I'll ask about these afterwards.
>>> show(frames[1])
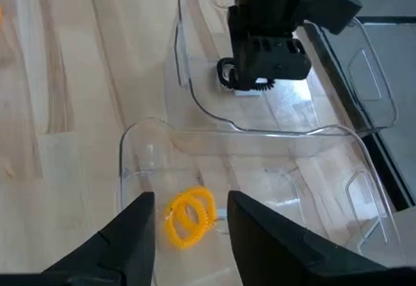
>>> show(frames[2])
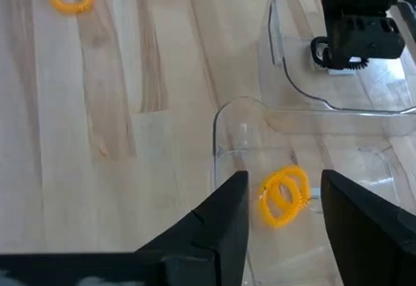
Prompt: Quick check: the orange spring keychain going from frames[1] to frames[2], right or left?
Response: right

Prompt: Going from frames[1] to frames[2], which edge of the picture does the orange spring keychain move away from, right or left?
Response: left

